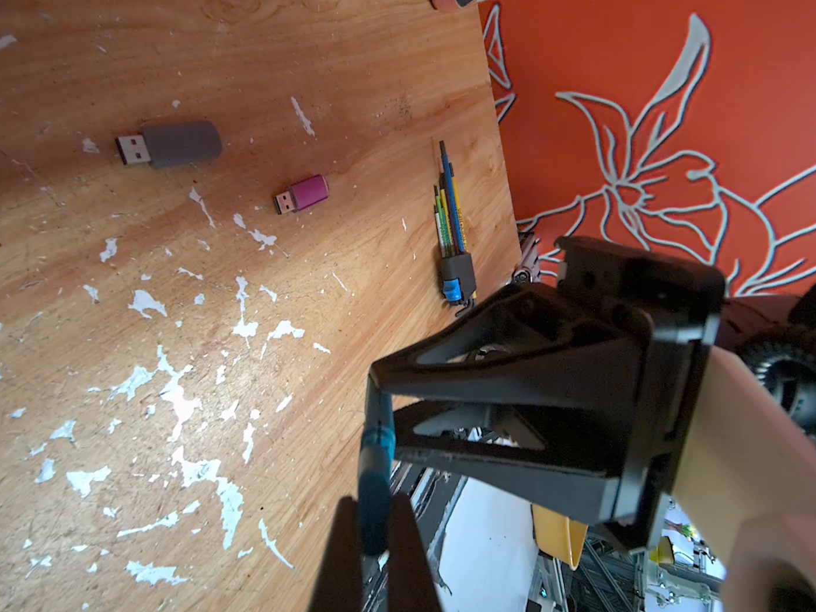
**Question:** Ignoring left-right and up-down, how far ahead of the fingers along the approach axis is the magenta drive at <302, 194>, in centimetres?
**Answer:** 20.5 centimetres

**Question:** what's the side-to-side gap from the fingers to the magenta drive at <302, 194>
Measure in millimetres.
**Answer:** left by 51 millimetres

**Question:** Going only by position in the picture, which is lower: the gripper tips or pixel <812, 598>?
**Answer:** pixel <812, 598>

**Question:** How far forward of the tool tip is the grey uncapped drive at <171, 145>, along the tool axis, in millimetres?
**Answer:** 148 millimetres

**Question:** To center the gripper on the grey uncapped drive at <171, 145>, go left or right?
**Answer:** left

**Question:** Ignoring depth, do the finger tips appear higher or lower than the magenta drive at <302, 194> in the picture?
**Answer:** lower

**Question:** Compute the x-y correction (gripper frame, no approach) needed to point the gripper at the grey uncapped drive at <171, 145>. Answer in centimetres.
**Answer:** left by 10.4 centimetres, then up by 6.0 centimetres

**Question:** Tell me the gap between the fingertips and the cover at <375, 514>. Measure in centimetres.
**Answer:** 0.8 centimetres

